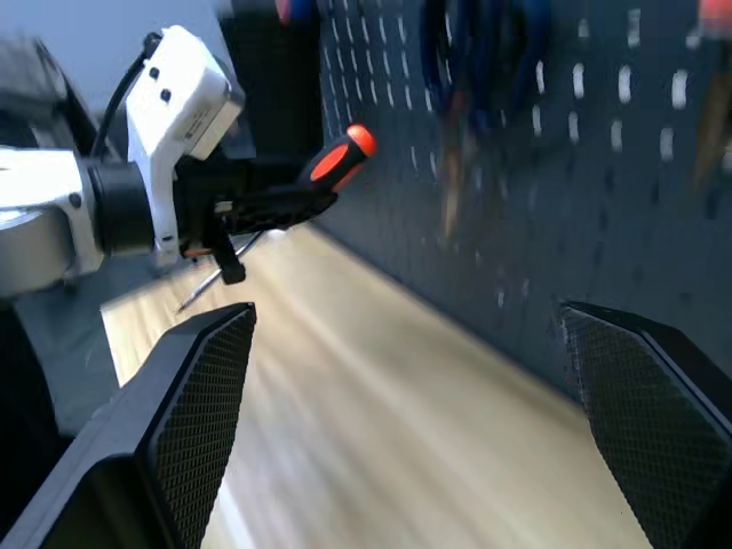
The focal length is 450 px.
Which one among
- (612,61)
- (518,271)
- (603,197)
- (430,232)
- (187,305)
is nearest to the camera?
(612,61)

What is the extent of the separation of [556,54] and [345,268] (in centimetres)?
35.4

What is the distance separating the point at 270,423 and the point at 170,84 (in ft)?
0.90

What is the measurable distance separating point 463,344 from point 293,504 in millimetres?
191

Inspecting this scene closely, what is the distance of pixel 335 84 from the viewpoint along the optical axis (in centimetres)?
41.6

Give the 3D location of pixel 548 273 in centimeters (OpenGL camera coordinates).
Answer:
(12.2, 0.0, -29.2)

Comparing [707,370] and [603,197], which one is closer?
[707,370]

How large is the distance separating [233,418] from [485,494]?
0.25 m

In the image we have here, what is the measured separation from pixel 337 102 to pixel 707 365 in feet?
1.33

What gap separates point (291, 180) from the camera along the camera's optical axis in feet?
0.95

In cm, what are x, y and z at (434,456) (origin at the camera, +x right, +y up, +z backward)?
(5.2, -12.9, -31.8)

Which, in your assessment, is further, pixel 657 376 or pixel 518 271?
pixel 518 271

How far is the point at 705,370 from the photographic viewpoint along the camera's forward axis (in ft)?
0.22

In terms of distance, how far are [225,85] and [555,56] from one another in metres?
0.16

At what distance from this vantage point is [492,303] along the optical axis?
0.36 metres

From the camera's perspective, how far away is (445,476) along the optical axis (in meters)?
0.30

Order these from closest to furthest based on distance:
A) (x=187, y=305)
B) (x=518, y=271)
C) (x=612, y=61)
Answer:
(x=612, y=61)
(x=518, y=271)
(x=187, y=305)

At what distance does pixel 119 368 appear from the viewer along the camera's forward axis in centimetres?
47.2

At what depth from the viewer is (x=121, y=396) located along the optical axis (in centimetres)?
6.5

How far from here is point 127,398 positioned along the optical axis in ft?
0.21

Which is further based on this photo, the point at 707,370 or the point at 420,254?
the point at 420,254

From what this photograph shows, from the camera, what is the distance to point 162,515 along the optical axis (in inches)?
2.40

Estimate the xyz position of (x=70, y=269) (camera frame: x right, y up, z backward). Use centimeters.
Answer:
(-14.3, 0.2, -22.0)
